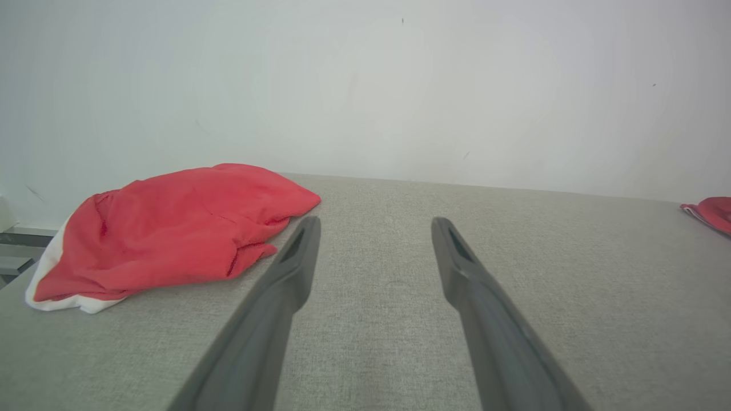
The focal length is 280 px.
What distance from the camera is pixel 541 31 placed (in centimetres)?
52.2

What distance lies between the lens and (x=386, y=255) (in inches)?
10.90

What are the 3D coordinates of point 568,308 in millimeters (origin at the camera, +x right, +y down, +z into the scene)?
(176, 97, 236)

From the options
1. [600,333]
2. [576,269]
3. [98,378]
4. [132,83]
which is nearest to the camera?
[98,378]

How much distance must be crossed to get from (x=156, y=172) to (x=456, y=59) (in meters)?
0.701

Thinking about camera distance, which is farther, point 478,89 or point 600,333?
point 478,89

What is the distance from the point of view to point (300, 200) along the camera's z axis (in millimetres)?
339

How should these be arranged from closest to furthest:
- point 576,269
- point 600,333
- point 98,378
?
point 98,378 < point 600,333 < point 576,269

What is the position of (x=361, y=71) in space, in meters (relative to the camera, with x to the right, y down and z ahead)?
(-0.008, -0.247, 0.547)

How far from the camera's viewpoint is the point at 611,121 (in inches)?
23.98

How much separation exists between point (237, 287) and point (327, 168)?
0.429 m

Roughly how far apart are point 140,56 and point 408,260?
636 mm

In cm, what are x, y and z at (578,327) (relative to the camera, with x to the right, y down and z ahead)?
(17.3, 10.6, 21.9)

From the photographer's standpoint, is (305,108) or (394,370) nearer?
(394,370)

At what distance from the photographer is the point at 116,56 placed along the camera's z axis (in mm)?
519

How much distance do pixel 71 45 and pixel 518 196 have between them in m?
0.873

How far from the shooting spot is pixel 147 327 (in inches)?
7.89

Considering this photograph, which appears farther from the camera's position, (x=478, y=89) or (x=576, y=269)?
(x=478, y=89)

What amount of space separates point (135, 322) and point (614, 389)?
349mm

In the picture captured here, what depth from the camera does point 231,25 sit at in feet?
1.656

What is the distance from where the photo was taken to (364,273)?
255 millimetres

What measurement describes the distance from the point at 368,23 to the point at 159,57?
1.341 feet

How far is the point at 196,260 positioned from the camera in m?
0.214
